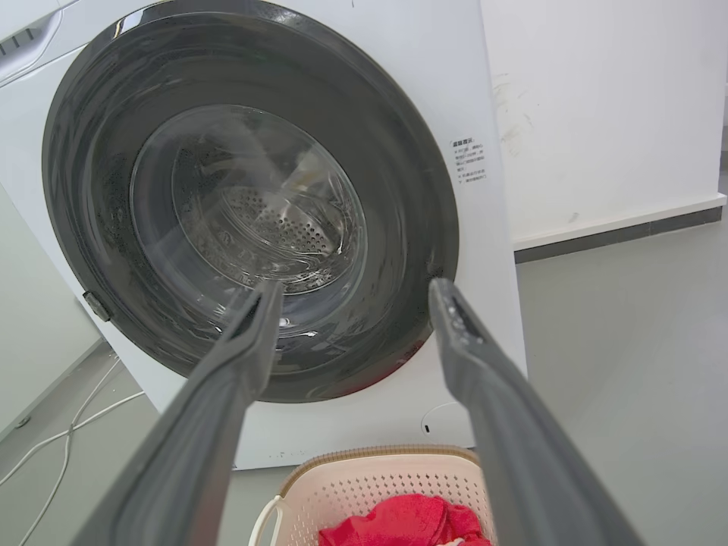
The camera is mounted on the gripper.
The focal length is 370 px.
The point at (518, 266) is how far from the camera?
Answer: ~1.112 metres
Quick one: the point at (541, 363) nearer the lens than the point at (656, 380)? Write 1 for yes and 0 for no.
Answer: 0
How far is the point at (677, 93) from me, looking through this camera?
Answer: ~0.868 metres
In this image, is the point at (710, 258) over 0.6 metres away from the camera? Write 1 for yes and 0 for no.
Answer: 1
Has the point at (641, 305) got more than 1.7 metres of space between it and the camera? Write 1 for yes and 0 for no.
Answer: 0
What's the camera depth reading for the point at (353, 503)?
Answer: ~0.570 metres
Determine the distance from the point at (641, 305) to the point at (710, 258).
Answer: ~0.247 metres
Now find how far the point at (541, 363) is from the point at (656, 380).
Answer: ~0.191 metres
